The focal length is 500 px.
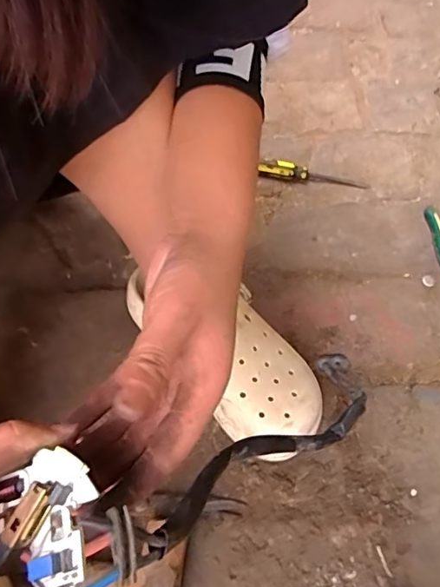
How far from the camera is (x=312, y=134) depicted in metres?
0.721

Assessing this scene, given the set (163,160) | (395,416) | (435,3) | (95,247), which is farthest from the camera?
(435,3)

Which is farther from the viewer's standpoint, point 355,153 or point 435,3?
point 435,3

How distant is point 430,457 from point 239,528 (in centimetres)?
19.8

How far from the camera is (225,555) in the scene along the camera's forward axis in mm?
452

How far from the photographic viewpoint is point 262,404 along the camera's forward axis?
467 mm

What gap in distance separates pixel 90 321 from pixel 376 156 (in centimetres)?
44.0

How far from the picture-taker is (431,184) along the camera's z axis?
66.0 centimetres

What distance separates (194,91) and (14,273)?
0.387 meters

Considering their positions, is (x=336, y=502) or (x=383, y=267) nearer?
(x=336, y=502)

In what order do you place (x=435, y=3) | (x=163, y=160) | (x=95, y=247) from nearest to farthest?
(x=163, y=160) → (x=95, y=247) → (x=435, y=3)

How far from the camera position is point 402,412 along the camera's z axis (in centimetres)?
51.1

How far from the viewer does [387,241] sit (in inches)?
24.26

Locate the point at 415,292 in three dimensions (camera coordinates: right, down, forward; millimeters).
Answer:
(232, -2, 584)

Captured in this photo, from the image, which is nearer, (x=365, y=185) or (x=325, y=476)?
(x=325, y=476)

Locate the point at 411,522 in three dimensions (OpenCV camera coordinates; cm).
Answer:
(17.8, 21.2, 46.0)

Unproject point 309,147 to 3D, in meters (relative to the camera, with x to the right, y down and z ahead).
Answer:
(0.128, -0.208, 0.708)

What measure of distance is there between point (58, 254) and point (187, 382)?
412 millimetres

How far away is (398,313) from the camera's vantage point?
57.1 cm

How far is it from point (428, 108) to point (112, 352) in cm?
57.2

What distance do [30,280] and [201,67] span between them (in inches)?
14.95

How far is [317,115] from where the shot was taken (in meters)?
0.738

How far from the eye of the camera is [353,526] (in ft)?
1.512
